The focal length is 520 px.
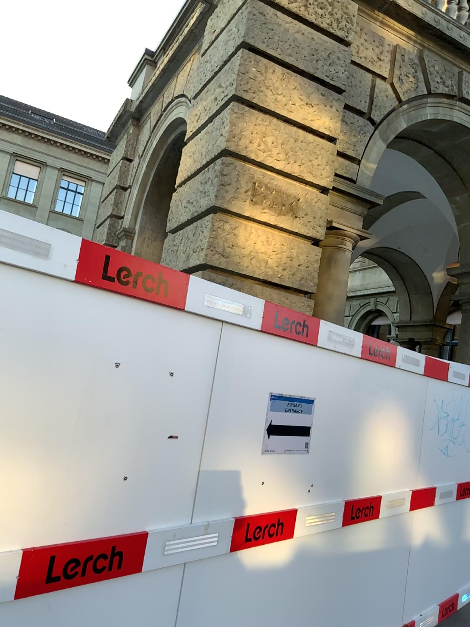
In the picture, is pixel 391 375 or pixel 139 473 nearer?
pixel 139 473

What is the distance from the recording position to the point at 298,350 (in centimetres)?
271

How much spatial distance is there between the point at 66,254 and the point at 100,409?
0.55 metres

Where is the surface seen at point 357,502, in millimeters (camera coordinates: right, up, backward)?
(767, -1216, -3254)

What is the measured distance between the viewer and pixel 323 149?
16.3 ft

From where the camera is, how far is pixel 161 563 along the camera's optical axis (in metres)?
2.05

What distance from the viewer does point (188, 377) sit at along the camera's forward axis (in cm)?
215

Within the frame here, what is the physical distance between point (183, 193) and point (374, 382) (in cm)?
248

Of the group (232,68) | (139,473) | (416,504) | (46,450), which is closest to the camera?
(46,450)

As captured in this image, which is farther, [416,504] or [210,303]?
[416,504]

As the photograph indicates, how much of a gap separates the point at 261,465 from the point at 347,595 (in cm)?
132

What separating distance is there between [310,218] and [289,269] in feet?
1.82

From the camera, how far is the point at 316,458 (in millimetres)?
2867

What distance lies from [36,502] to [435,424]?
11.0 ft

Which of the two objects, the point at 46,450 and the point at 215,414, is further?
the point at 215,414

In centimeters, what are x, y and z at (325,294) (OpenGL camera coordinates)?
(87, 12, -495)

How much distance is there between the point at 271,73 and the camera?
188 inches

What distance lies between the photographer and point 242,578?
2432 millimetres

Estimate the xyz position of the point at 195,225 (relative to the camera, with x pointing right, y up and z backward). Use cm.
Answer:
(-33, 70, -451)

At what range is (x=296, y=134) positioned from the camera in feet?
15.9

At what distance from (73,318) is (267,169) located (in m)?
3.29

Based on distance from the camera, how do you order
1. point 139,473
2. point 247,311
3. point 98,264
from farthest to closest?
point 247,311 → point 139,473 → point 98,264

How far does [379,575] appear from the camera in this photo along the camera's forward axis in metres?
3.52
